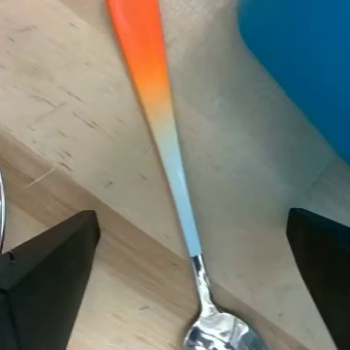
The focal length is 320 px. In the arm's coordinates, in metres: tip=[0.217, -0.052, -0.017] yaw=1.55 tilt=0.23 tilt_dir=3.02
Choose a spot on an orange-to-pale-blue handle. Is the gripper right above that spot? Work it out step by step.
Orange-to-pale-blue handle: at (154, 107)
Going straight down, the gripper lands at: (198, 227)
Gap right in the image ≈ -0.015 m
Gap up in the image ≈ 0.040 m
Image right, in the arm's axes = (cos(yaw), sin(yaw)) = (cos(1.55), sin(1.55)) = (0.021, 1.000)
Image up, in the arm's axes = (-sin(yaw), cos(yaw)) = (-1.000, 0.021)
Move = gap right × image right + gap up × image up = -0.015 × (0.021, 1.000) + 0.040 × (-1.000, 0.021) = (-0.040, -0.014) m
Goal = tip + move = (0.217, -0.052) + (-0.040, -0.014) = (0.177, -0.066) m
Distance to move = √((-0.040)² + (-0.014)²) = 0.042 m
Lined up (within 0.02 m)? 0.042 ≥ 0.02, so no
